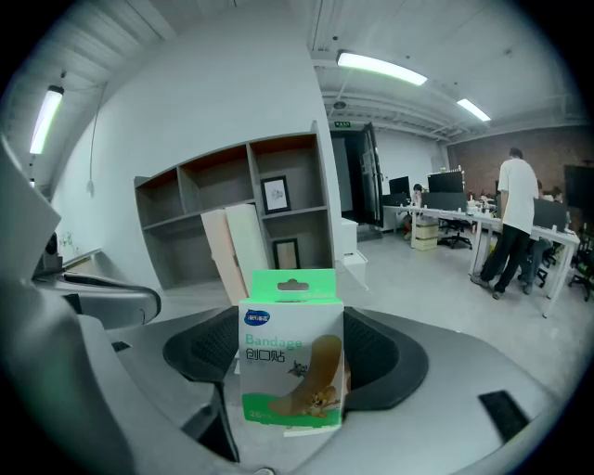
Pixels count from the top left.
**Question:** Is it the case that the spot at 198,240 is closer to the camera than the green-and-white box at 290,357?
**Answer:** No.

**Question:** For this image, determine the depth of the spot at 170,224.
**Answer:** 60 cm.

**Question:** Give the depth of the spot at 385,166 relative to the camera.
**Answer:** 276 cm.

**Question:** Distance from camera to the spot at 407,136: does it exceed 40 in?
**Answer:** Yes.

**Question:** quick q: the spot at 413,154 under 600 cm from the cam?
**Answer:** Yes.

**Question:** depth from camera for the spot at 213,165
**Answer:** 54 cm.

